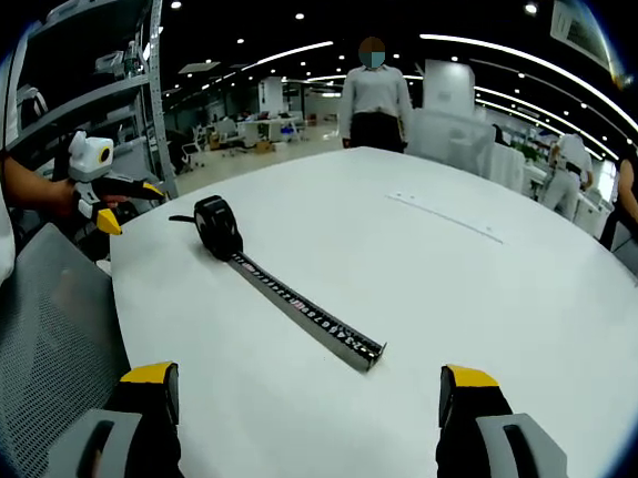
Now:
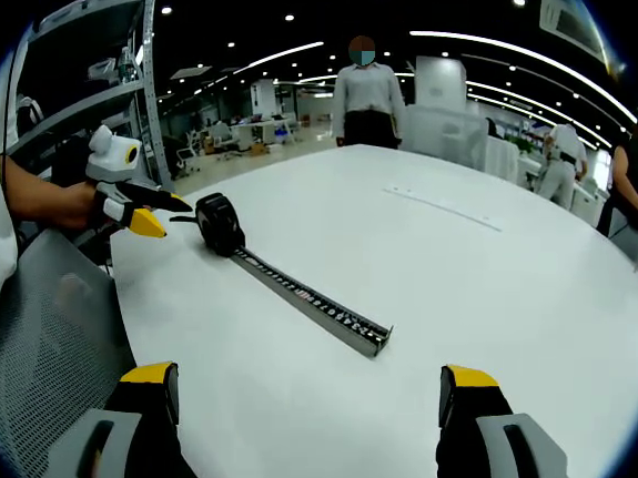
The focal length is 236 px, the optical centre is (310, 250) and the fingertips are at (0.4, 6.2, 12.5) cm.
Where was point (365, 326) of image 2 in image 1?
[359, 341]
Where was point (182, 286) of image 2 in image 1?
[179, 287]
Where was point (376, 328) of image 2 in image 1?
[369, 343]
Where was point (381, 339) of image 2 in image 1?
[373, 355]
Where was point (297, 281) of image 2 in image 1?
[293, 290]
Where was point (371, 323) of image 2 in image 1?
[365, 338]
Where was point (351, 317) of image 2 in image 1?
[345, 331]
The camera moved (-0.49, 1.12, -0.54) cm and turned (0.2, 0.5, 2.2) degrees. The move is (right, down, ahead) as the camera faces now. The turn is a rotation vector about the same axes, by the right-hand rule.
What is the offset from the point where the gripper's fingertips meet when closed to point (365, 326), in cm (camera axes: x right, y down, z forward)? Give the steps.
In image 1: (359, 341)
Lens distortion: too large to triangulate
Estimated depth ~ 21.0 cm
Right of the camera ~ 5.2 cm
Down from the camera ~ 7.2 cm
Offset = (right, down, depth) - fingertips = (5.2, 7.2, 21.0) - (0.4, 6.2, 12.5) = (4.8, 1.0, 8.5) cm
Would closing now pinch that exact spot? no
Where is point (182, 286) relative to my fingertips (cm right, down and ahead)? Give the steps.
In image 1: (179, 287)
Lens distortion: too large to triangulate
Estimated depth ~ 27.7 cm
Right of the camera ~ -17.0 cm
Down from the camera ~ 4.8 cm
Offset = (right, down, depth) - fingertips = (-17.0, 4.8, 27.7) - (0.4, 6.2, 12.5) = (-17.4, -1.4, 15.2) cm
Would closing now pinch that exact spot? no
